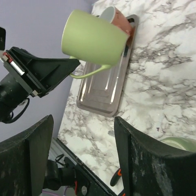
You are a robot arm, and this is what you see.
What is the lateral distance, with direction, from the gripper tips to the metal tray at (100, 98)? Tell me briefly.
From here, 4.9 cm to the right.
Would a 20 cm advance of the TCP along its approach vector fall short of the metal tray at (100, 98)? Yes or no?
yes
